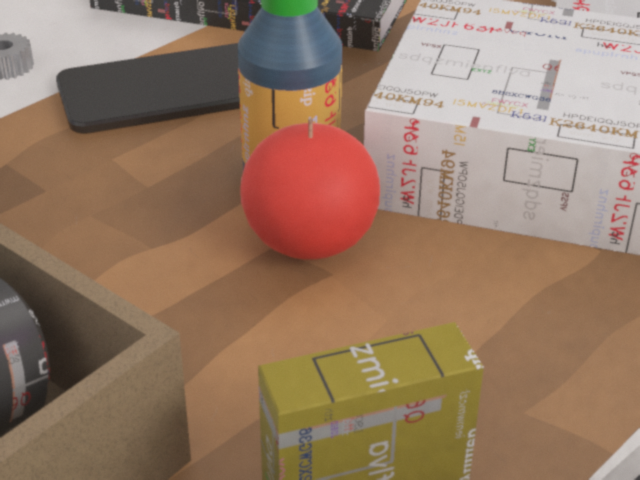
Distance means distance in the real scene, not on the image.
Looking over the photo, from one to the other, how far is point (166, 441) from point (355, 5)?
413 mm

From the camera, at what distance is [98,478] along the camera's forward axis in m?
0.449

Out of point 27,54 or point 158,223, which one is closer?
point 158,223

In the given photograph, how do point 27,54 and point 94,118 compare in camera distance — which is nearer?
point 94,118

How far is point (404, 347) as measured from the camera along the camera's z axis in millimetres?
437

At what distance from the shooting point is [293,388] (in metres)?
0.419

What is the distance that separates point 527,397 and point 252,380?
0.128 meters

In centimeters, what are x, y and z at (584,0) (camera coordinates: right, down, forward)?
(18.8, -17.0, 81.2)

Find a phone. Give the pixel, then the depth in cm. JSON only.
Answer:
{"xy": [150, 89], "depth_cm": 73.5}

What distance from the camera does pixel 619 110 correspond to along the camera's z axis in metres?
0.609

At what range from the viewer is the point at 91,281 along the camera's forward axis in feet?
1.567

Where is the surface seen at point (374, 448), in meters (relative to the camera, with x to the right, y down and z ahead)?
(0.021, 0.080, 0.438)

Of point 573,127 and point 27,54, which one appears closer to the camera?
point 573,127

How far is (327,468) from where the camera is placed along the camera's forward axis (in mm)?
436

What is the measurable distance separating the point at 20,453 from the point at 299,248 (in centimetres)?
21.3

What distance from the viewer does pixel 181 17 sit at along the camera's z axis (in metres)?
0.825

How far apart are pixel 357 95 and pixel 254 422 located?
0.968 feet

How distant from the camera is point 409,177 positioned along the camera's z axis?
2.055 feet
